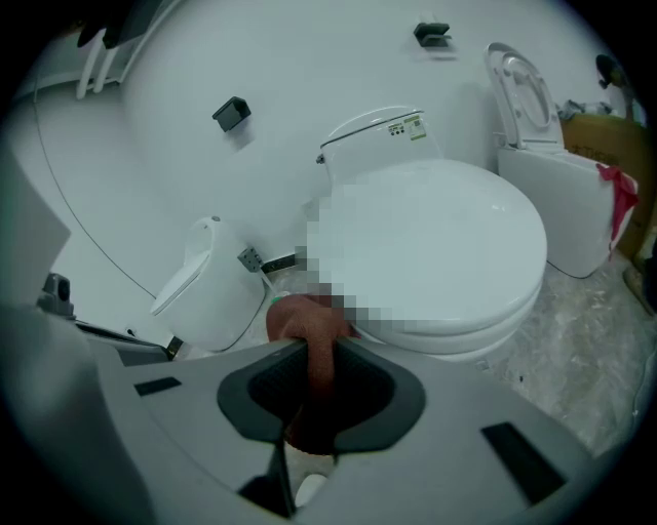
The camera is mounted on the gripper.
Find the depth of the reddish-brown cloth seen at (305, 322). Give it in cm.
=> 10.3cm.
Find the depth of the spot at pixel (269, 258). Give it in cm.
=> 119.1cm.
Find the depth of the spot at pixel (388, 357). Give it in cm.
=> 6.8cm.
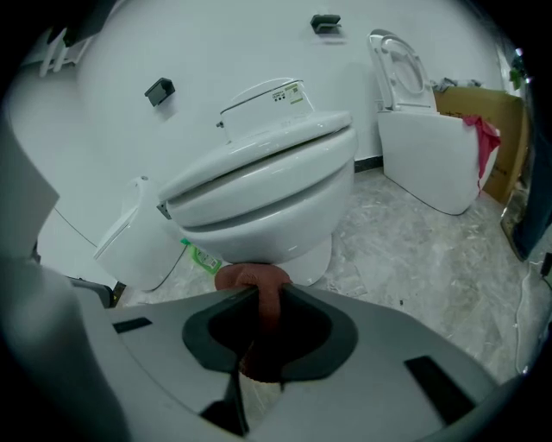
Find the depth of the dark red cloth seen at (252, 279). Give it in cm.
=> 10.0cm.
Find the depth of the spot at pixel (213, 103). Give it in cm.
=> 61.7cm.
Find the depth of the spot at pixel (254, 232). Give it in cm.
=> 8.6cm.
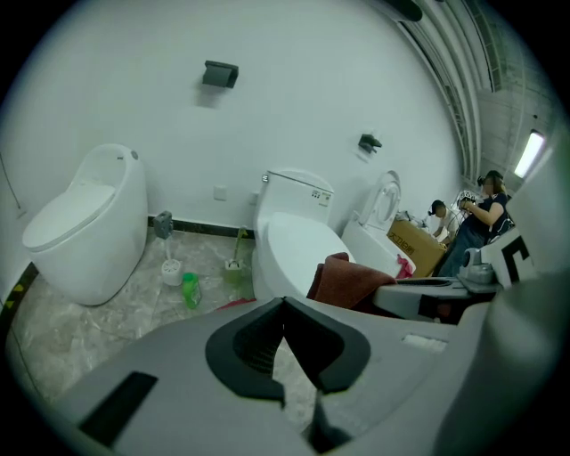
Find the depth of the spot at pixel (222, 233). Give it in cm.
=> 102.3cm.
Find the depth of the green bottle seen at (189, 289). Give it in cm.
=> 44.2cm.
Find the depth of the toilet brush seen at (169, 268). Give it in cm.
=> 53.5cm.
